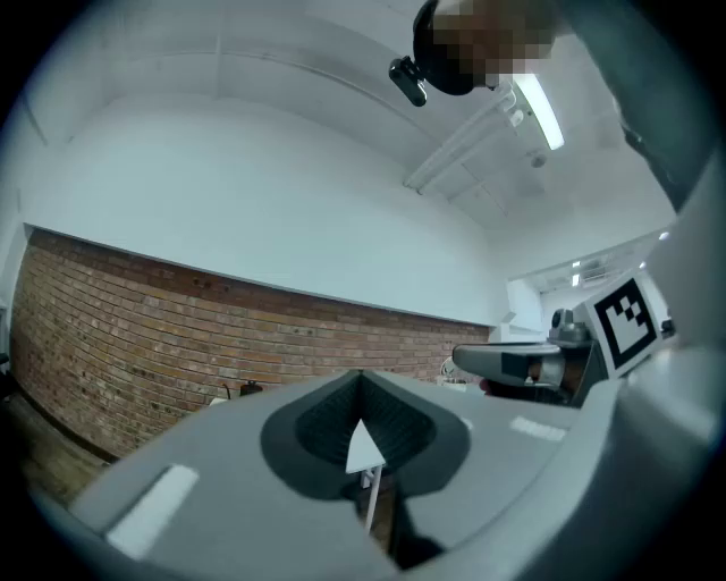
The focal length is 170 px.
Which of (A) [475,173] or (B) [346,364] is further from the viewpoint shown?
(A) [475,173]

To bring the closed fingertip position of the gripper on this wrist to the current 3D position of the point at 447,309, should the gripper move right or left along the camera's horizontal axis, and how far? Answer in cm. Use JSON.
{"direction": "right", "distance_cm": 74.6}

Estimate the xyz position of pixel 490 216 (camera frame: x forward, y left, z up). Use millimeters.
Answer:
(2111, -1921, 1118)

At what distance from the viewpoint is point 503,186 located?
1643mm

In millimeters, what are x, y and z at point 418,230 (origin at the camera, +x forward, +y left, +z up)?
(1450, -496, 533)

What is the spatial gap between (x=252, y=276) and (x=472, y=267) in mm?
2144

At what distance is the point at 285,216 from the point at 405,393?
1076 millimetres

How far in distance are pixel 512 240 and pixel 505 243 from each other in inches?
4.52

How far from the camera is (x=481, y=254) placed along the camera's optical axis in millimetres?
2056

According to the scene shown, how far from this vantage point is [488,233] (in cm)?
233.2

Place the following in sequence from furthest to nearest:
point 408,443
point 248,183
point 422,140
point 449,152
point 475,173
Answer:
point 475,173 → point 422,140 → point 449,152 → point 248,183 → point 408,443

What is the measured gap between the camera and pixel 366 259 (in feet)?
3.689

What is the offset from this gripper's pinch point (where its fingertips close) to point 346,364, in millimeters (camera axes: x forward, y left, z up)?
(940, 110, -425)

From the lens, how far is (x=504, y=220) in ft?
6.955

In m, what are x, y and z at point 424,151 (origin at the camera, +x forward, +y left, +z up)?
(1.449, -0.651, 1.455)

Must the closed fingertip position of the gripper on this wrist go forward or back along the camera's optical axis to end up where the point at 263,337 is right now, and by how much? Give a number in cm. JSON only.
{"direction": "forward", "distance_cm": 75.3}

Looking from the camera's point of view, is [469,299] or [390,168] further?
[469,299]

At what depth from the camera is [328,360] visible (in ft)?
3.294

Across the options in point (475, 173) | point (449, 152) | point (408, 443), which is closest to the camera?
point (408, 443)

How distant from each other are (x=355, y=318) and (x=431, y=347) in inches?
30.54

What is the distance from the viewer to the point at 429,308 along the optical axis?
4.325 ft

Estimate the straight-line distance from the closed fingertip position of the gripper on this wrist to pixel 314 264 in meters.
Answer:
0.904

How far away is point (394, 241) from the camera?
1.277m

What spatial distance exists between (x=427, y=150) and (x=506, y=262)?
1.868 metres

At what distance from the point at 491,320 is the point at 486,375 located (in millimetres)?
2334

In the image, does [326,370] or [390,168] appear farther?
[390,168]

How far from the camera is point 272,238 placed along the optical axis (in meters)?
0.857
